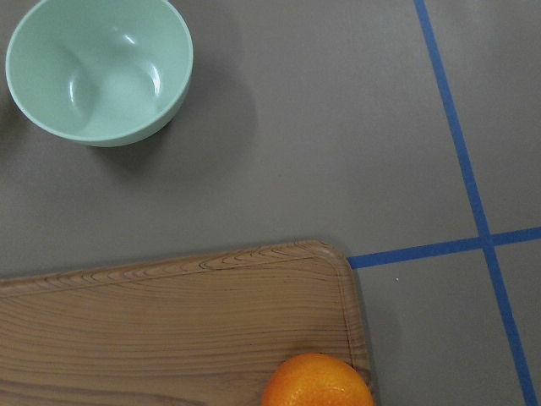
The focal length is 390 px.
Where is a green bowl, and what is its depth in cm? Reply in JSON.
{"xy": [98, 69], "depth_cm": 33.6}
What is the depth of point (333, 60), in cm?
36.2
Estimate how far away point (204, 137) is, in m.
0.34
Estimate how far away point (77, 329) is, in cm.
28.5
